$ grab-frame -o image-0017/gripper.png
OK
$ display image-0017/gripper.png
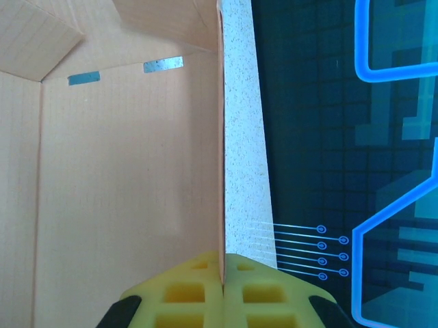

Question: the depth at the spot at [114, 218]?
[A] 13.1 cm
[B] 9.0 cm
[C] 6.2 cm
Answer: [A] 13.1 cm

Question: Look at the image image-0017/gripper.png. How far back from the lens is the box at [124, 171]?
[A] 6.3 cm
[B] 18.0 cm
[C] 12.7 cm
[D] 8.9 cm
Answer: [C] 12.7 cm

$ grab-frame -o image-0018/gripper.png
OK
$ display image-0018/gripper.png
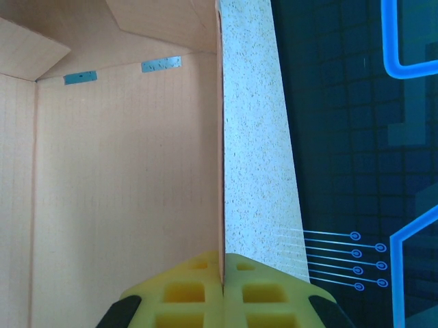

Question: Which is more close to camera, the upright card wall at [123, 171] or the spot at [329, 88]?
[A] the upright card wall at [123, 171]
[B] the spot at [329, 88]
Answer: [A] the upright card wall at [123, 171]

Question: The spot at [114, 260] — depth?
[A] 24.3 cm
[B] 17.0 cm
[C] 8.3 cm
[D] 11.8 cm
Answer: [D] 11.8 cm

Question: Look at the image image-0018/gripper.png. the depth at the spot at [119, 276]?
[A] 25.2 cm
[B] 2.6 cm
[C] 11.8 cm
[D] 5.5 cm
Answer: [C] 11.8 cm

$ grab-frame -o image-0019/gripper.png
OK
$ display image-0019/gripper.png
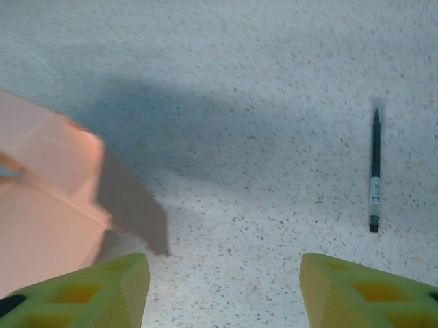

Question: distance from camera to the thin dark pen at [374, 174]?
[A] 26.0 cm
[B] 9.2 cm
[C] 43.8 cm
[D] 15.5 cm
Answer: [A] 26.0 cm

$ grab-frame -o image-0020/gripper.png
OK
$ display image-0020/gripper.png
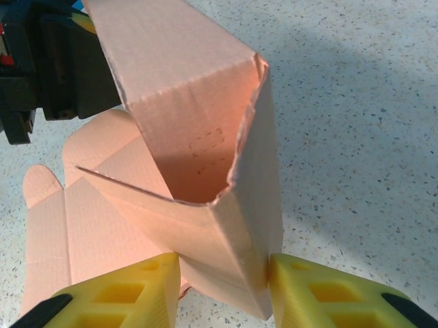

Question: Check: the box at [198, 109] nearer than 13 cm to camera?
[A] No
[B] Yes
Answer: [B] Yes

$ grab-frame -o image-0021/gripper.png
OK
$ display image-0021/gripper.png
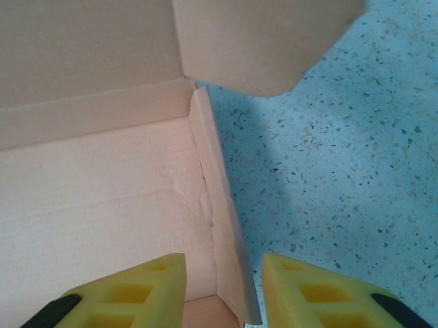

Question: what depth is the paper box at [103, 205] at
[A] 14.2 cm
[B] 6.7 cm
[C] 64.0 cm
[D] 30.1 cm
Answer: [A] 14.2 cm

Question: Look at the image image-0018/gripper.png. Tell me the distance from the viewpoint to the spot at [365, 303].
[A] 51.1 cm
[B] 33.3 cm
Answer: [A] 51.1 cm

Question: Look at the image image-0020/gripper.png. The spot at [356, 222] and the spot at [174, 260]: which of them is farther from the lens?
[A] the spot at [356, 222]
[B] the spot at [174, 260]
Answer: [A] the spot at [356, 222]

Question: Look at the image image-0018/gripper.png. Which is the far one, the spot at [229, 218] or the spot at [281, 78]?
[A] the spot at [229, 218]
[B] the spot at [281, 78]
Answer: [B] the spot at [281, 78]

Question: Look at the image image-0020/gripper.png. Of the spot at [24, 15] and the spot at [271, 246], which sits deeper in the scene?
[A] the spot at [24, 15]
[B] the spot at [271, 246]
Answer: [A] the spot at [24, 15]

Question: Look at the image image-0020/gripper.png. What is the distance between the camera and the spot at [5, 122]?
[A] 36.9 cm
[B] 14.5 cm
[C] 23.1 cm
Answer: [B] 14.5 cm

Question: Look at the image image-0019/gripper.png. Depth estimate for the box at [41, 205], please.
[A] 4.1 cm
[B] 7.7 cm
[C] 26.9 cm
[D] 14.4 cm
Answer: [C] 26.9 cm

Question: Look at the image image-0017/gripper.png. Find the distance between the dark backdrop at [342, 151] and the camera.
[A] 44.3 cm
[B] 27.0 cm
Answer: [A] 44.3 cm

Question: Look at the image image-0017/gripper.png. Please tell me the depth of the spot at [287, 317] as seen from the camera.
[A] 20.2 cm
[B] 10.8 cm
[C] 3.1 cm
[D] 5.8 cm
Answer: [D] 5.8 cm

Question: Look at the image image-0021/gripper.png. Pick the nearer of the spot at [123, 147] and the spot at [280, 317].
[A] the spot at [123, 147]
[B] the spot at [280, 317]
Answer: [B] the spot at [280, 317]

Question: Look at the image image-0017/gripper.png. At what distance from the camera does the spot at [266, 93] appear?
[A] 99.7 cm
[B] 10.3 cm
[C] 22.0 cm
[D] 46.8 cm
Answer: [D] 46.8 cm

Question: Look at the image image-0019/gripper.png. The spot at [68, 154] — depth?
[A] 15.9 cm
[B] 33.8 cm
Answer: [A] 15.9 cm

